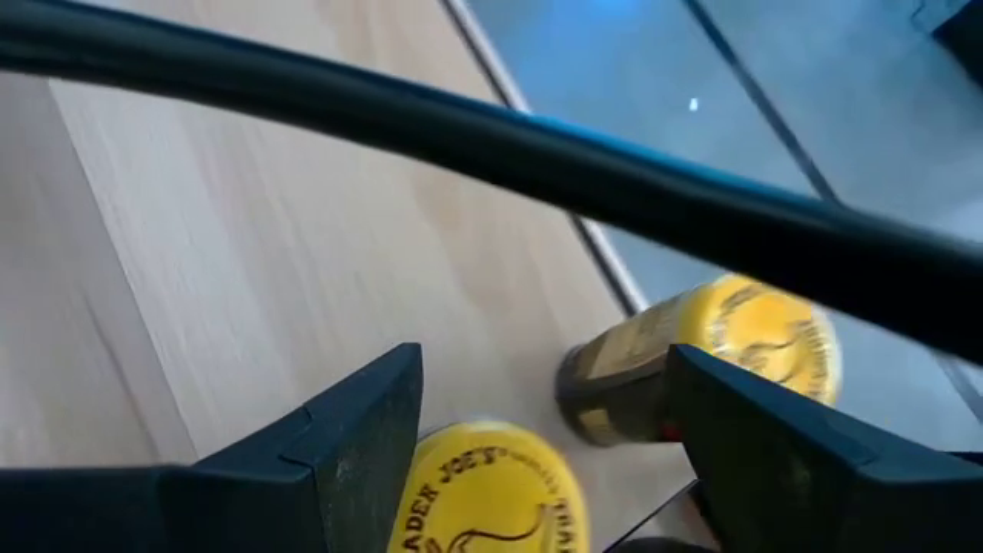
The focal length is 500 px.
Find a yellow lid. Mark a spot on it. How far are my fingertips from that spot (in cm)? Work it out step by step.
Where the fingertips would meet: pixel (547, 363), depth ~ 10.9 cm
Yellow lid: pixel (756, 324), depth ~ 14.4 cm
Forward = object depth - fingertip depth = 14.4 - 10.9 = 3.5 cm
Right of the fingertips ~ 6.4 cm
Down from the fingertips ~ -0.5 cm
Straight-line distance = sqrt(forward**2 + right**2 + down**2) = sqrt(3.5**2 + 6.4**2 + (-0.5)**2) = 7.3 cm
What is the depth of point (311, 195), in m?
0.234
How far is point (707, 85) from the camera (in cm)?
171.5
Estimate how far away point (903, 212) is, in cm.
178.8
